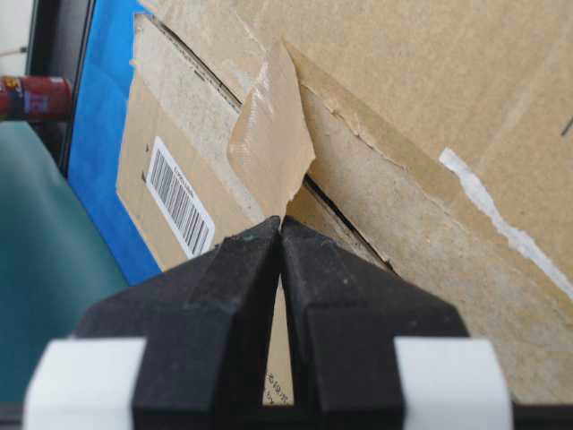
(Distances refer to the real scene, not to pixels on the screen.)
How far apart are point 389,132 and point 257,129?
0.182ft

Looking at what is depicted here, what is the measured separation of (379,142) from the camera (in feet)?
0.488

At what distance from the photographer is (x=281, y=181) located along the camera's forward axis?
18.0 centimetres

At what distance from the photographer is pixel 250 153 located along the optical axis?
19.1cm

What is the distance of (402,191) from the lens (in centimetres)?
14.4

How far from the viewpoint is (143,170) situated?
0.263 meters

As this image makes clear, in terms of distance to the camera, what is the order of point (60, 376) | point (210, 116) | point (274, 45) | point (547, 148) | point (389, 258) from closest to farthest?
point (60, 376), point (547, 148), point (389, 258), point (274, 45), point (210, 116)

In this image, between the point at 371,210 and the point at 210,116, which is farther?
the point at 210,116

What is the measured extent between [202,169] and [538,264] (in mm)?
134

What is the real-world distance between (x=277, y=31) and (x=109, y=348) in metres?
0.133

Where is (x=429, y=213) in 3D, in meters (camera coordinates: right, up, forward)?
(0.037, -0.001, 0.139)

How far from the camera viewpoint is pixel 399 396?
0.062 m

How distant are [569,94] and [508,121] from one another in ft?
0.044

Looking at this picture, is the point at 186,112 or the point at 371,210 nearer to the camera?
the point at 371,210

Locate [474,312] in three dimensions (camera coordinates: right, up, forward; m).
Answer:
(0.045, -0.023, 0.131)

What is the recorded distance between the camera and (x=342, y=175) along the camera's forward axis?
16.0 centimetres

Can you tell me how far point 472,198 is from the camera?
129 millimetres

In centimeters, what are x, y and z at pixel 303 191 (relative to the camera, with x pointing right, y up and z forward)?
(0.9, 0.6, 18.4)

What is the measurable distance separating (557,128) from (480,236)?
2.9 centimetres

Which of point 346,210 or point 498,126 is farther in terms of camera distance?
point 346,210

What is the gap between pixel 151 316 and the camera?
0.072m

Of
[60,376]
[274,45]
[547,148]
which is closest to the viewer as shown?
[60,376]

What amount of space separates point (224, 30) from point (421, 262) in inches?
4.26
